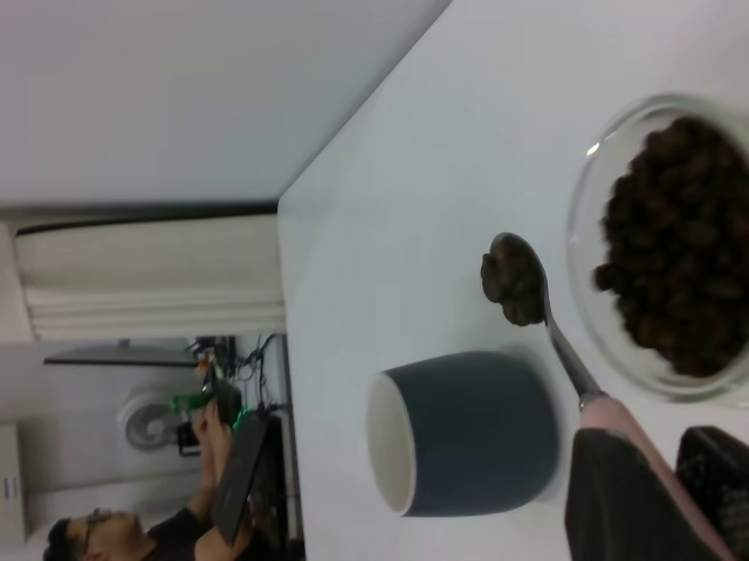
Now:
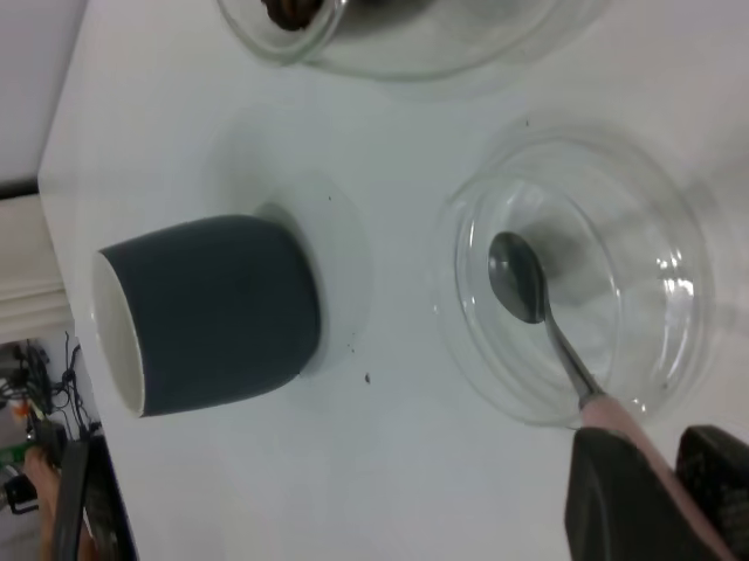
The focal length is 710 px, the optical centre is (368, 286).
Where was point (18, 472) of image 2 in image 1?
[188, 418]
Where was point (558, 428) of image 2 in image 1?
out of view
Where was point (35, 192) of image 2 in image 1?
[274, 212]
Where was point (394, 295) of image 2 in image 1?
hidden
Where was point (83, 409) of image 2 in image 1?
[266, 388]
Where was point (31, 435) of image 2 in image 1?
[206, 387]
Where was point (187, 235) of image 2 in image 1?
[457, 373]
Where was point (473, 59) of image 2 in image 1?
out of view
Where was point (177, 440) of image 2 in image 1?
[371, 479]
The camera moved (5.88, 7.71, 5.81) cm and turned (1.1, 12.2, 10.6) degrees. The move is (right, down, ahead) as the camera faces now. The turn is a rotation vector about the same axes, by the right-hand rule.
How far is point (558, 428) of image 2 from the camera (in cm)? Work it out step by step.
Same point in image 1: out of view, so can't triangulate
Estimated depth ≈ 23.1 cm
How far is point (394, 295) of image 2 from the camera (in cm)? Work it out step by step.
Same point in image 1: hidden, so can't triangulate
Estimated depth ≈ 29.4 cm
